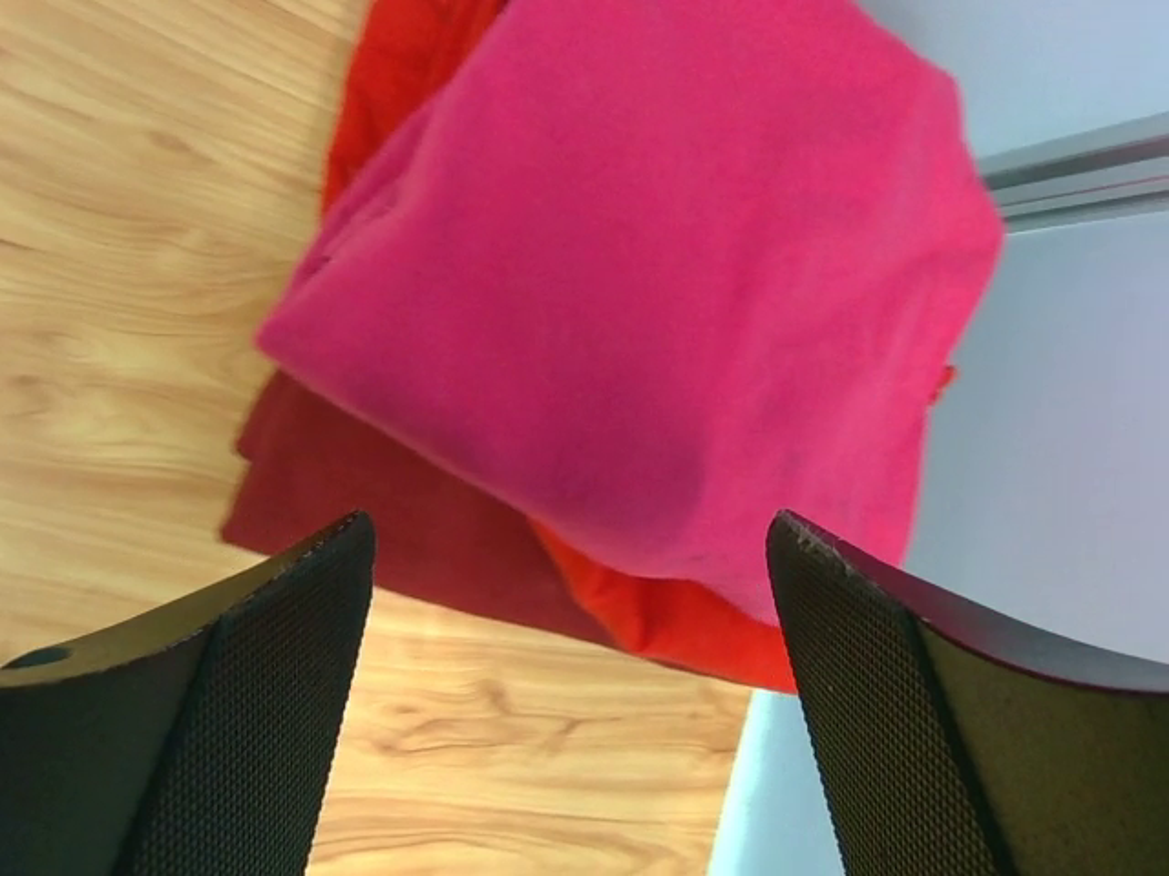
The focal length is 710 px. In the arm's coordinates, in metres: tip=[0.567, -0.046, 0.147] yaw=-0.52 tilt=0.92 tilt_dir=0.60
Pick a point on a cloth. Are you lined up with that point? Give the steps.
Cloth: at (660, 292)
Where the gripper would land if lowered vertically: (531, 516)
Gap right in the picture ≈ 0.037 m
Gap up in the picture ≈ 0.054 m
Picture right, in the arm's axes = (cos(yaw), sin(yaw)) = (cos(-0.52), sin(-0.52)) = (0.868, -0.497)
Picture up, in the arm's axes = (-sin(yaw), cos(yaw)) = (0.497, 0.868)
Move = gap right × picture right + gap up × picture up = 0.037 × (0.868, -0.497) + 0.054 × (0.497, 0.868) = (0.059, 0.028) m
New position = tip + move = (0.567, -0.046) + (0.059, 0.028) = (0.626, -0.018) m
Length of the move = √(0.059² + 0.028²) = 0.065 m
Lined up (within 0.02 m)? 0.065 ≥ 0.02, so no
